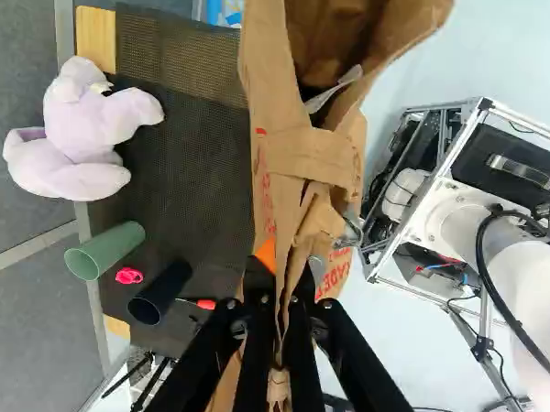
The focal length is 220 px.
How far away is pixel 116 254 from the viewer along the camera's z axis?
1.775 feet

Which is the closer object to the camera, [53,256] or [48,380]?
[53,256]

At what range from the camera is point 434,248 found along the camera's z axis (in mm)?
582

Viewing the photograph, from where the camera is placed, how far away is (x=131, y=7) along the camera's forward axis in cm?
43.8

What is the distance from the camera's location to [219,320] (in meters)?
0.113

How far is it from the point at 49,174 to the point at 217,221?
0.335 m

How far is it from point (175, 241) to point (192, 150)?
0.274 metres

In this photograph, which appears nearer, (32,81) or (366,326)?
(32,81)

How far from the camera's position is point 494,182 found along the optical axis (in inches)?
21.33

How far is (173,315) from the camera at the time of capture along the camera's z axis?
0.756 meters

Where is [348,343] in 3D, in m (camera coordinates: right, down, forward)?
(0.034, 0.065, 0.099)

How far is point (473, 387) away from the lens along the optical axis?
146.4 centimetres

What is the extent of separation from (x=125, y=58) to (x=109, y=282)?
707 millimetres

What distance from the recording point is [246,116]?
47.1cm

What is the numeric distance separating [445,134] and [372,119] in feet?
1.542

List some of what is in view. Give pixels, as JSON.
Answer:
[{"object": "bag", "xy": [311, 158]}]

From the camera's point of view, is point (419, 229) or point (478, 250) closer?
point (478, 250)

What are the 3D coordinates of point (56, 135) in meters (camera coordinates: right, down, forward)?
(-0.408, -0.132, 0.408)
